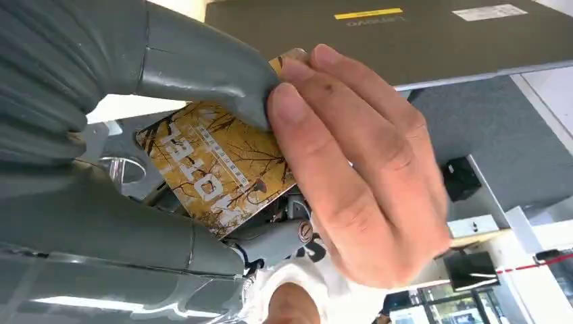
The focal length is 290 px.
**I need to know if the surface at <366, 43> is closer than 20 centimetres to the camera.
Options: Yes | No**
No

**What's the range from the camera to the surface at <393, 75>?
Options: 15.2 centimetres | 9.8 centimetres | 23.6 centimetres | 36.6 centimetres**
23.6 centimetres

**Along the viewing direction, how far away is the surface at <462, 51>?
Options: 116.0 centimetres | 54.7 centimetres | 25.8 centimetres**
25.8 centimetres

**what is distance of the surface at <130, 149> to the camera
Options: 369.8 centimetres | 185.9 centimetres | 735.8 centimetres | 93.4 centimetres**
185.9 centimetres

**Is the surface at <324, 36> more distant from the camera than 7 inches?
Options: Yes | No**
Yes

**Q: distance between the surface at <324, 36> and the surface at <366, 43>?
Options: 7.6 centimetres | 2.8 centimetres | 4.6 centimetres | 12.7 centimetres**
4.6 centimetres

